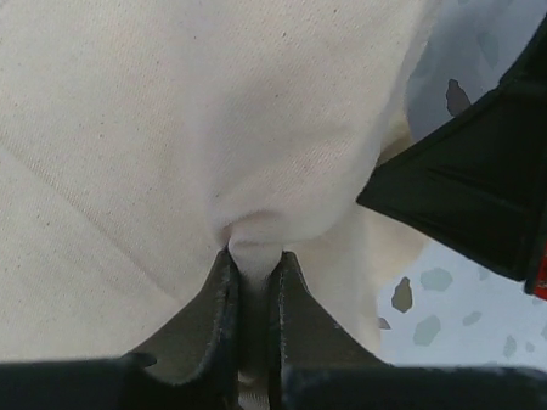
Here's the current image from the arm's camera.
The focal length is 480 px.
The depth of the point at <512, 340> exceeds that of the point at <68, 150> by 0.082 m.
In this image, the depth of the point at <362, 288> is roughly 0.242 m.
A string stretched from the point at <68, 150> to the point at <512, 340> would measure 0.255 m.
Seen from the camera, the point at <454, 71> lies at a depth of 0.218 m.
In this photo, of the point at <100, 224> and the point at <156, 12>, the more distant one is the point at <100, 224>.
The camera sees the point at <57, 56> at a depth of 0.182 m.
